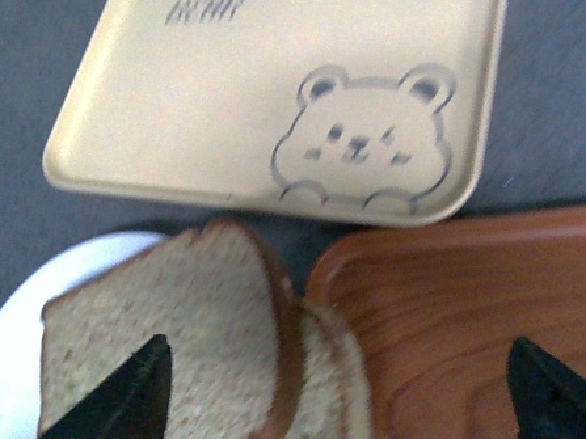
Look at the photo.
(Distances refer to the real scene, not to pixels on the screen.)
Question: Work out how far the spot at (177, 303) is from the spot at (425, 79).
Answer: 19.1 centimeters

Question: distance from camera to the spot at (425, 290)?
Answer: 25.8 centimeters

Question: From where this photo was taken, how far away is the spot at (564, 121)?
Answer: 26.8 centimeters

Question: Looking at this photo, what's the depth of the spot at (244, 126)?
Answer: 34.1 centimeters

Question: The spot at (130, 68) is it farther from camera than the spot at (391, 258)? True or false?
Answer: True

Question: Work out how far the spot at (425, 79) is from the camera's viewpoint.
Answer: 30.5 centimeters

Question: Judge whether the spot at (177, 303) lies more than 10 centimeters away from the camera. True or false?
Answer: True

